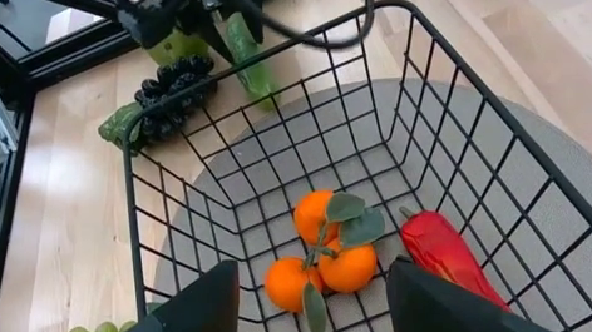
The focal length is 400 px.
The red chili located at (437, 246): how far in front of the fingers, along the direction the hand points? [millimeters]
154 mm
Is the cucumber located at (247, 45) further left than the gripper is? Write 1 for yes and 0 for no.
1
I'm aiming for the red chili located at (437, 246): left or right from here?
Right
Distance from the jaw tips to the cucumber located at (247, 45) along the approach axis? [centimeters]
40.5 cm
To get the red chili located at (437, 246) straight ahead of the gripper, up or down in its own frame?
Down
